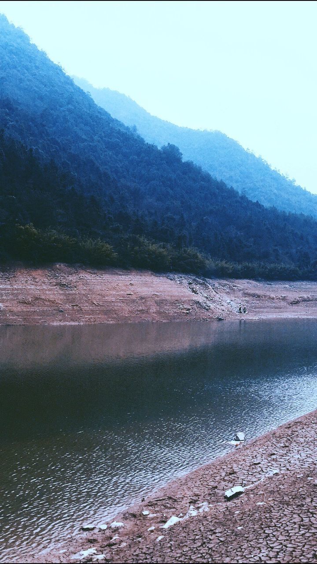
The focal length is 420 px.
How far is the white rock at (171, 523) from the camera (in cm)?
773.8
